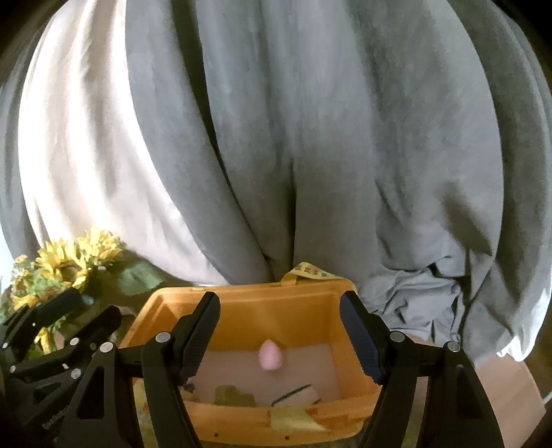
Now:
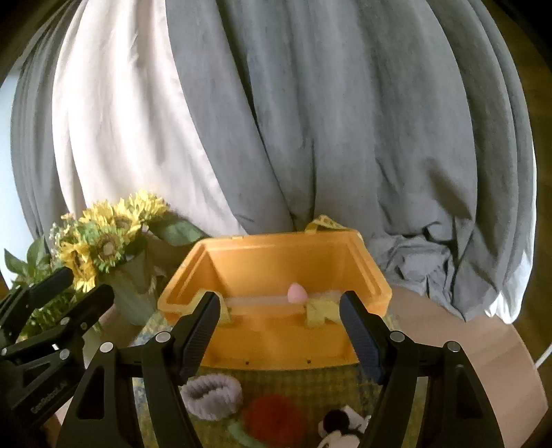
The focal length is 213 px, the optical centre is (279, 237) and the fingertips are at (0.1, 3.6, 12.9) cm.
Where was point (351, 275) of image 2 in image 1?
[338, 334]
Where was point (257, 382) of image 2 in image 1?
out of view
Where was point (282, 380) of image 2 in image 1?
out of view
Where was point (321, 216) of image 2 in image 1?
[301, 264]
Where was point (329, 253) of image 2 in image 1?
[311, 308]
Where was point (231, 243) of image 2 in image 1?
[191, 296]
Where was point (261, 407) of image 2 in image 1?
out of view
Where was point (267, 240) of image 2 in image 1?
[233, 294]
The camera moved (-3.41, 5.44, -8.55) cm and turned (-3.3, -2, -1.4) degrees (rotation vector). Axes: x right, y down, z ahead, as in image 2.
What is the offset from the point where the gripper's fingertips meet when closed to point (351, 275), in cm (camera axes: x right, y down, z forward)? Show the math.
Match in image 1: (338, 334)
Lens distortion: too large to triangulate
Depth by eye ≈ 33.2 cm
Right of the camera ≈ 11.8 cm
Down from the camera ≈ 6.3 cm
Offset = (right, down, depth) - fingertips = (11.8, 6.3, 33.2) - (0.1, 3.6, 12.9) = (11.7, 2.7, 20.3) cm
Between the fingers? no
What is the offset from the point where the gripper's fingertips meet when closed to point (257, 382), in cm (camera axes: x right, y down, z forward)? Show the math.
Match in image 1: out of view, so can't triangulate
Depth by eye ≈ 26.0 cm
Right of the camera ≈ -3.3 cm
Down from the camera ≈ 21.4 cm
Offset = (right, down, depth) - fingertips = (-3.3, 21.4, 26.0) - (0.1, 3.6, 12.9) = (-3.4, 17.8, 13.1) cm
Between the fingers? no
